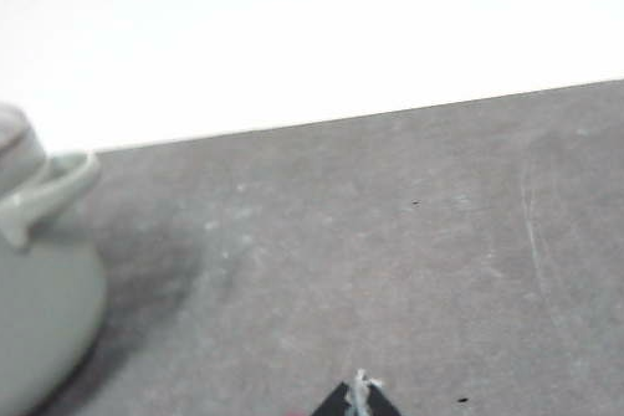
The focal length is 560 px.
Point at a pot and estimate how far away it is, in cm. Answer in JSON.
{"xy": [15, 289], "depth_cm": 28.6}
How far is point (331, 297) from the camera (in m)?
0.388
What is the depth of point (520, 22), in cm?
66.5
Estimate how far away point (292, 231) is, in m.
0.479
